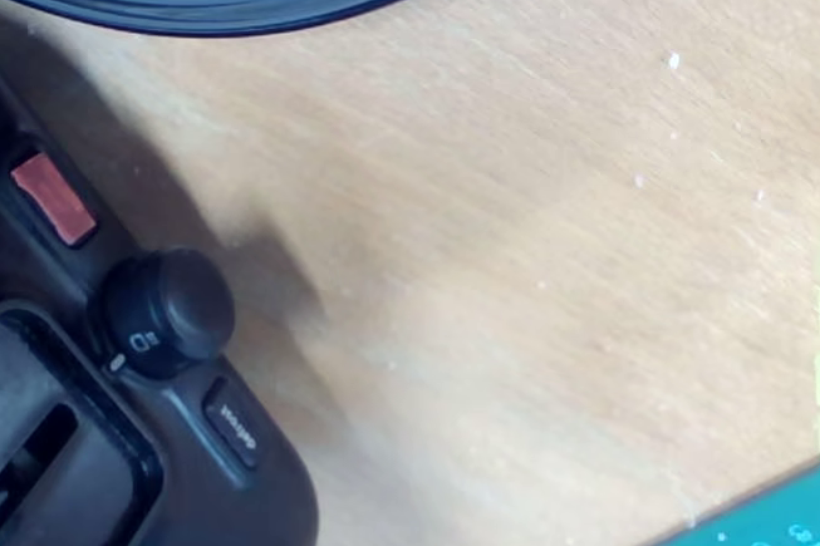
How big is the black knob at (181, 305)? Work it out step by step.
Physical span ≈ 3.8 cm
Endpoints: (111, 336), (227, 286)
Span in the image = √((227 - 111)² + (336 - 286)²) = 126 px
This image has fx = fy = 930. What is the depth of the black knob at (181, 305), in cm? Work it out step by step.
Depth = focal length · physical span / span in the image = 930 · 3.8 / 126 = 28.0 cm
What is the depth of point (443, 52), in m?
0.256
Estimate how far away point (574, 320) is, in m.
0.293
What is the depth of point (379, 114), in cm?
27.4
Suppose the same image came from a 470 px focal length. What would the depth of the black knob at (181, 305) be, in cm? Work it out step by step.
Depth = focal length · physical span / span in the image = 470 · 3.8 / 126 = 14.2 cm
